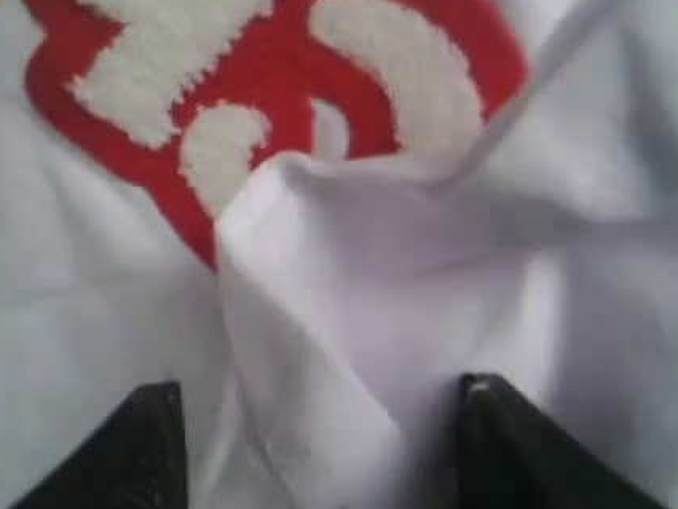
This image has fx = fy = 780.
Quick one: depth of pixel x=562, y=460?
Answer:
It's about 9.1cm away.
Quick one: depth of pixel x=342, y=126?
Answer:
It's about 15.5cm away.
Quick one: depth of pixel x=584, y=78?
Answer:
It's about 13.2cm away.
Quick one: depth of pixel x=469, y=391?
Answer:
It's about 11.0cm away.
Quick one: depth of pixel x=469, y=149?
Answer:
It's about 14.0cm away.
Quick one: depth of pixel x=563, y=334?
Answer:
It's about 13.7cm away.
